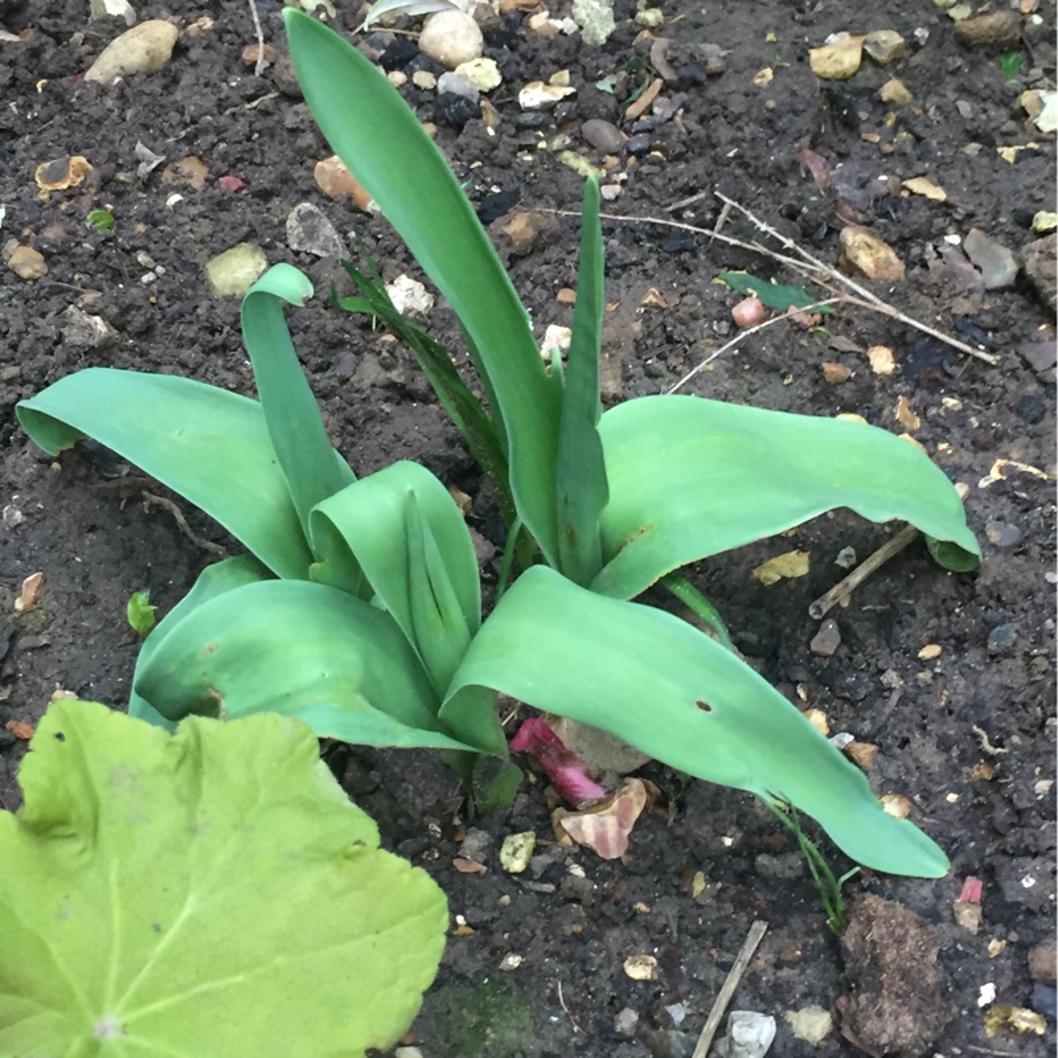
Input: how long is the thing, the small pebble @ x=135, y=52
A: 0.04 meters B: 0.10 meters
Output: A
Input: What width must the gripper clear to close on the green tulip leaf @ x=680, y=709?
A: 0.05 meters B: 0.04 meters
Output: B
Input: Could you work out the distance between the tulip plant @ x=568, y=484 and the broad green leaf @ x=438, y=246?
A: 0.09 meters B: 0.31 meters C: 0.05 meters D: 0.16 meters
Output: A
